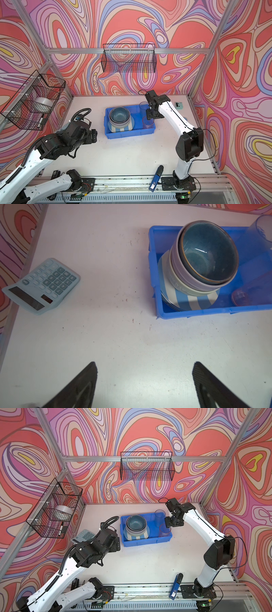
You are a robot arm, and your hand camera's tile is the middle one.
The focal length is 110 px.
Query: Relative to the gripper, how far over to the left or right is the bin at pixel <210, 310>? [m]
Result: 0.16 metres right
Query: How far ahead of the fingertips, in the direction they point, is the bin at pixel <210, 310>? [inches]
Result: 7 inches
